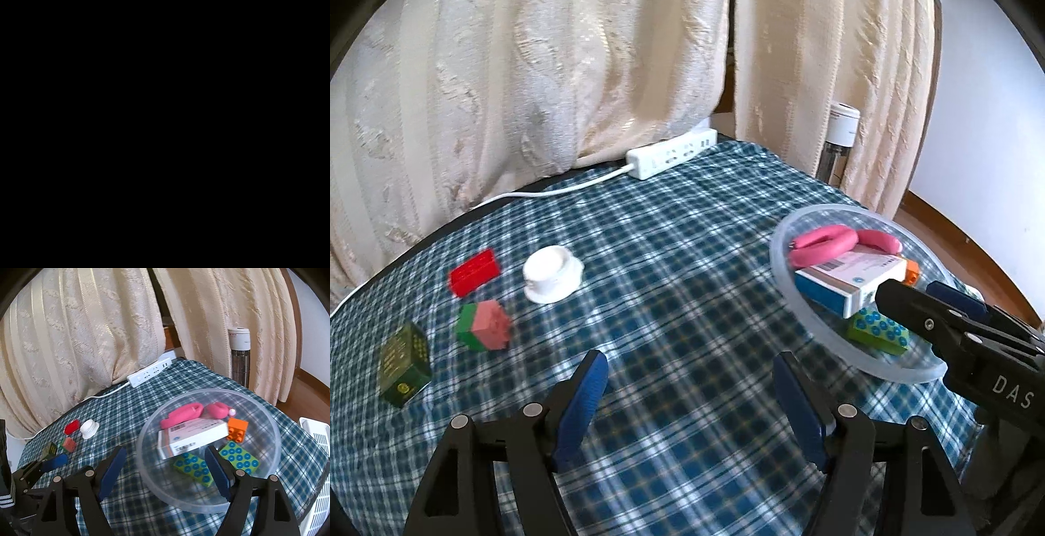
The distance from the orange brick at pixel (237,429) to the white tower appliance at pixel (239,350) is 47.0 centimetres.
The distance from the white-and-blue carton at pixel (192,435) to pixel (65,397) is 60.7 centimetres.
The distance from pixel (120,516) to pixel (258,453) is 23.1 centimetres.
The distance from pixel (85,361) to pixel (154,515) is 48.4 centimetres.
